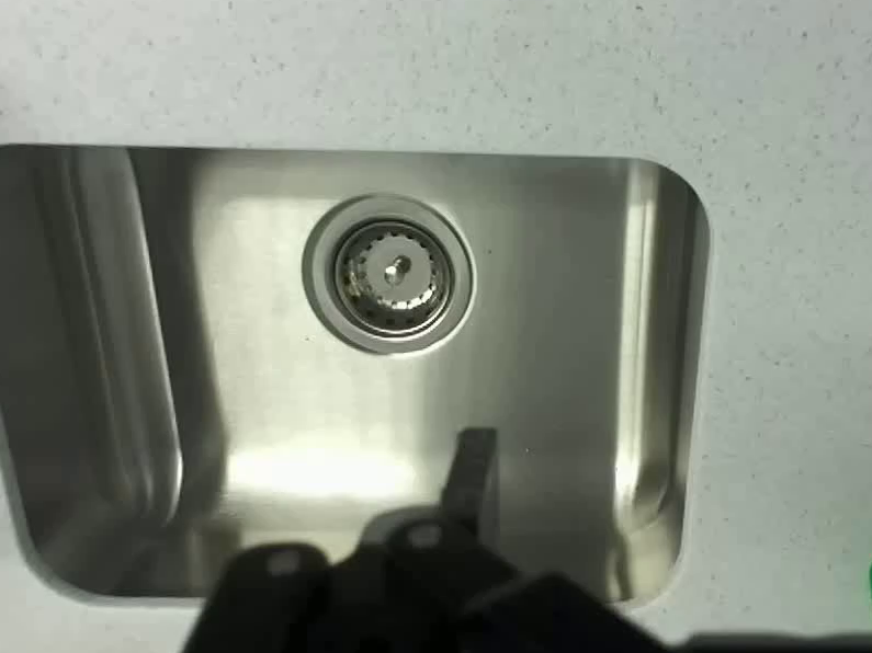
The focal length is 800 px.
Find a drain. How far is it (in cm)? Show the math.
Position in the image: (389, 273)
Opposite edges: (305, 275), (472, 275)
Size in the image = 472 − 305 = 167 px
Real size ≈ 11.9 cm
Depth = focal length × real size ÷ size in the image = 800 × 11.9 ÷ 167 = 57.0 cm
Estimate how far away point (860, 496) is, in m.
0.453
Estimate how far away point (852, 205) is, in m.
0.397
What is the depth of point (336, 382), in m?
0.598
